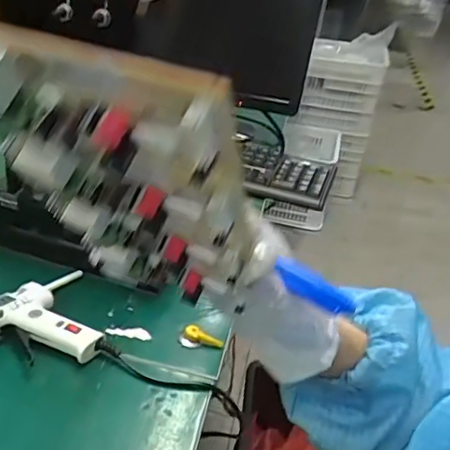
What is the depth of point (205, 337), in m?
0.55
